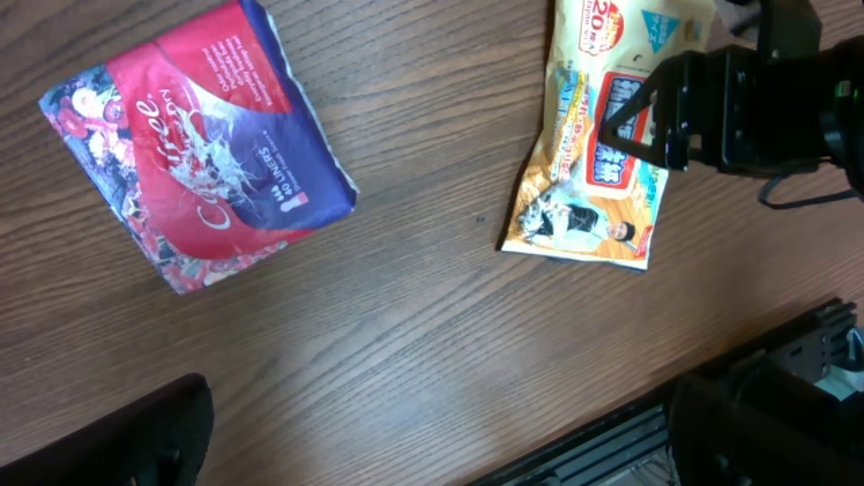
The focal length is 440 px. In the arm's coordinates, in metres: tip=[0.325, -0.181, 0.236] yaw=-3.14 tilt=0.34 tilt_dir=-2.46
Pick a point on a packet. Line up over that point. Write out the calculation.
Packet: pixel (186, 126)
Where the gripper would land: (344, 211)
Offset right in the image ≈ -0.084 m
Offset up in the image ≈ 0.058 m
Image right, in the arm's axes = (cos(yaw), sin(yaw)) = (cos(-3.14), sin(-3.14)) = (-1.000, -0.002)
Image up, in the arm's axes = (-sin(yaw), cos(yaw)) = (0.002, -1.000)
Move = offset right × image right + offset up × image up = -0.084 × (-1.000, -0.002) + 0.058 × (0.002, -1.000) = (0.084, -0.058) m
Goal = tip + move = (0.325, -0.181) + (0.084, -0.058) = (0.409, -0.239) m
Length of the move = √(0.084² + (-0.058)²) = 0.102 m
Lined up before the move (within 0.02 m)? 0.102 ≥ 0.02, so no
